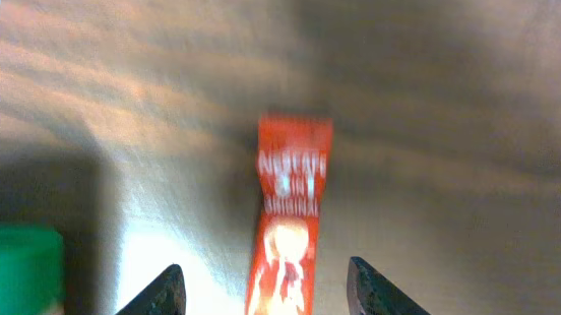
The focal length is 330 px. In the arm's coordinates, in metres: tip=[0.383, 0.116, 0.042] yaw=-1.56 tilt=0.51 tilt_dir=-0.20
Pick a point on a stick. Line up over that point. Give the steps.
Stick: at (287, 232)
Going straight down, the gripper lands at: (244, 255)
Error right in the image ≈ 0.017 m
Error up in the image ≈ 0.012 m
Image right, in the arm's axes = (cos(yaw), sin(yaw)) = (cos(-1.56), sin(-1.56)) = (0.011, -1.000)
Image up, in the arm's axes = (-sin(yaw), cos(yaw)) = (1.000, 0.011)
Move = error right * image right + error up * image up = 0.017 * (0.011, -1.000) + 0.012 * (1.000, 0.011) = (0.012, -0.017) m
New position = tip + move = (0.383, 0.116) + (0.012, -0.017) = (0.395, 0.099) m
Length of the move = sqrt(0.012^2 + (-0.017)^2) = 0.021 m
Lined up before moving (within 0.02 m)? 0.021 >= 0.02, so no
